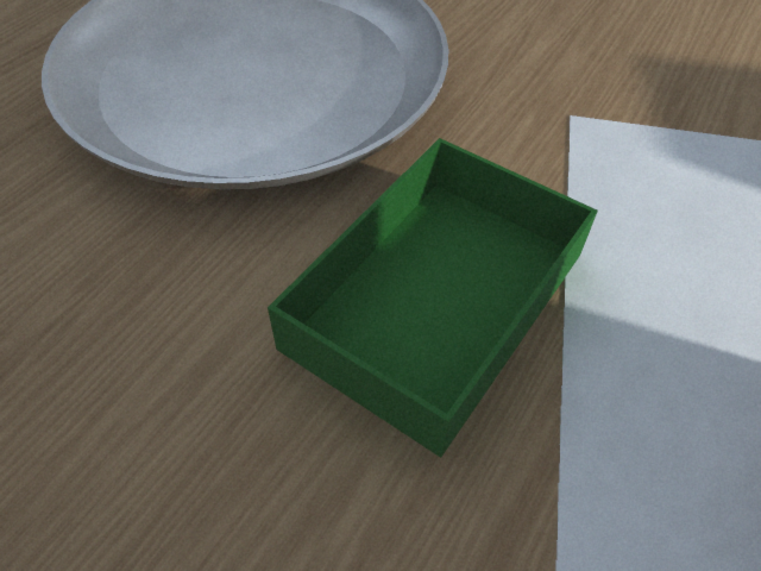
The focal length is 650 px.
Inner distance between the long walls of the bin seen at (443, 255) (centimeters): 9cm
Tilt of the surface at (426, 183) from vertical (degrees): 0 deg
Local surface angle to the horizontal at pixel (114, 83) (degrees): 0 deg
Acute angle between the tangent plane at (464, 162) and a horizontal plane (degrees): 90 deg
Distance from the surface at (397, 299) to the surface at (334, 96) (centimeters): 16cm
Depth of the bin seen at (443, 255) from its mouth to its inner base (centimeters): 3cm
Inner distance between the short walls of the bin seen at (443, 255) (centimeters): 13cm
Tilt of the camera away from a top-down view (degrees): 38 deg
